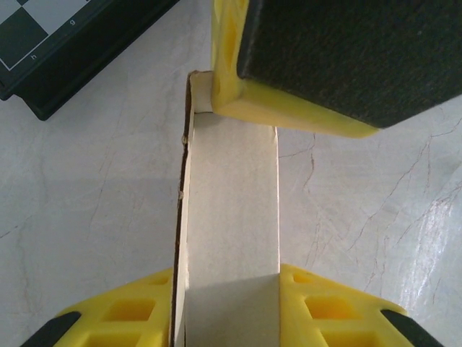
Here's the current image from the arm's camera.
Moving straight along its axis, the tool tip reaches the level of the dark slab at (x=58, y=43) after 16.8 cm.
On the wrist cam picture, the box at (x=231, y=187) is away from where the fingers aim, vertically, by 3.3 cm up.
The lateral and vertical move bringing the gripper in line with the dark slab at (x=58, y=43) is 12.9 cm left and 6.8 cm up.
